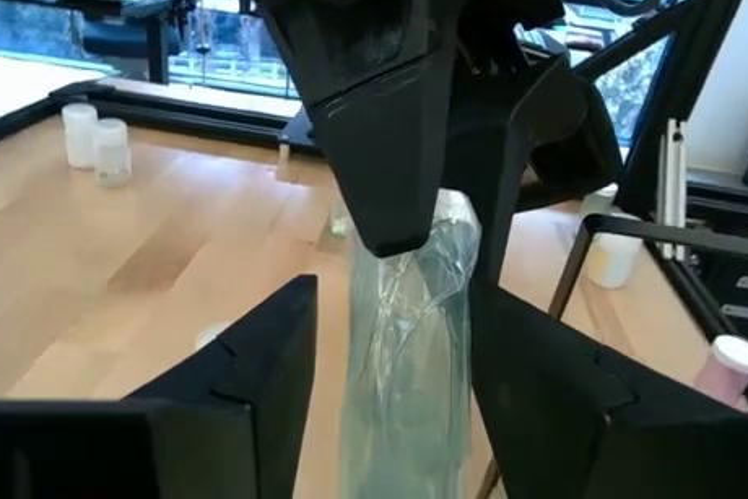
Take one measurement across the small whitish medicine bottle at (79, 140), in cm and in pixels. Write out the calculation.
Real span ≈ 6.8 cm
Edges: (79, 103), (79, 168)
Span in pixels = 168 − 103 = 65 px
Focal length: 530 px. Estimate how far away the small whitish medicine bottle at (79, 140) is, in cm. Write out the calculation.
Depth = focal length × real span / span in pixels = 530 × 6.8 / 65 = 55.4 cm
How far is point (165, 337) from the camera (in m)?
0.360
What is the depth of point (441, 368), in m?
0.096
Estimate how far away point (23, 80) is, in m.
3.293
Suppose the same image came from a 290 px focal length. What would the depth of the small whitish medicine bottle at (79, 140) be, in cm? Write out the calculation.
Depth = focal length × real span / span in pixels = 290 × 6.8 / 65 = 30.3 cm
